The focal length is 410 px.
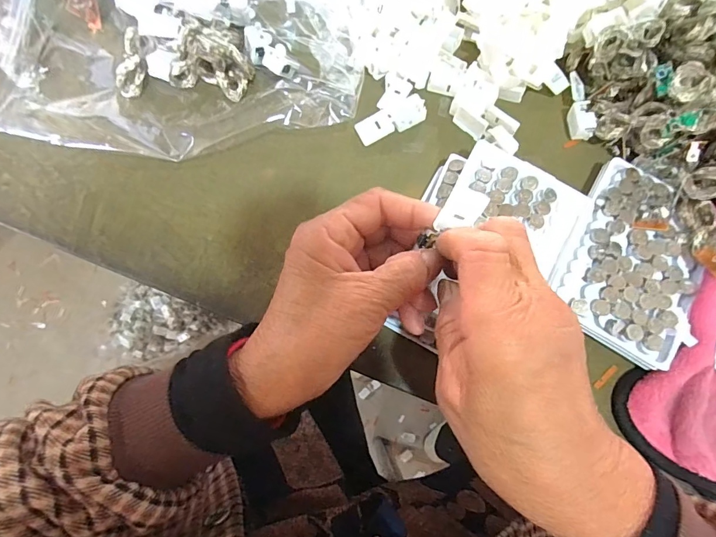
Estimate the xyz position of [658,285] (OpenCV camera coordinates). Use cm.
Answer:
(20.8, 1.2, 27.8)

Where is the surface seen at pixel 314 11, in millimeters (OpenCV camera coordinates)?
(-35, -211, 344)

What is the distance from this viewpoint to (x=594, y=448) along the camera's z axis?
0.173 meters

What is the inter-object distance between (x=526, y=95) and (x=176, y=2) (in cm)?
28.6

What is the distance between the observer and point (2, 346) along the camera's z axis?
99.1cm

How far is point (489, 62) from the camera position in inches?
12.55

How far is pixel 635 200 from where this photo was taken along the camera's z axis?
0.296 meters

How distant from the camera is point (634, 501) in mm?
169

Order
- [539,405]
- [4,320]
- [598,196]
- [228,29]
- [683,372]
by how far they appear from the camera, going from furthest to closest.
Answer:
[4,320], [228,29], [598,196], [683,372], [539,405]

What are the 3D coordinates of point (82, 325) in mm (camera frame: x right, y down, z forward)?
(-647, 135, 970)

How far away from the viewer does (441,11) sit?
349 mm

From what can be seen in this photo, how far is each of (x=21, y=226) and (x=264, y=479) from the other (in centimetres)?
28.5

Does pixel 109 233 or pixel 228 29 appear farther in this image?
pixel 228 29

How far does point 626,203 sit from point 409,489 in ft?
1.039

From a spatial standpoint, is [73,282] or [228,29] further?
[73,282]

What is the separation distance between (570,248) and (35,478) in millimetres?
346

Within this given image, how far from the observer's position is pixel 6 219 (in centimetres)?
30.0

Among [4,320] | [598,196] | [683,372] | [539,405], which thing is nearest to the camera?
[539,405]

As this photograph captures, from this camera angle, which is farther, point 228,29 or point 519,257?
point 228,29

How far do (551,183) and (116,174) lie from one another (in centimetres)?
32.2

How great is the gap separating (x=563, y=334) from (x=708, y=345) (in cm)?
17.4

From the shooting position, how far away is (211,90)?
0.341 meters

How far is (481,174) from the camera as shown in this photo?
29.3 centimetres
